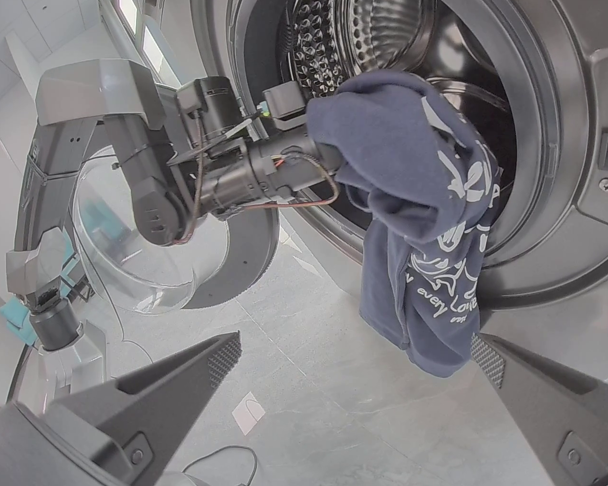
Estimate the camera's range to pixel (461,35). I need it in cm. 22.7 centimetres.
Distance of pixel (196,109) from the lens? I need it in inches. 7.6 inches.
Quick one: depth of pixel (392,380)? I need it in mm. 463 millimetres.
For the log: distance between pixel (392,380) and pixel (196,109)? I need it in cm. 55.7 centimetres.
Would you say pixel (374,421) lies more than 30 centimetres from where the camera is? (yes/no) Yes.
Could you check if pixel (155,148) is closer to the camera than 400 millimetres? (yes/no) Yes.
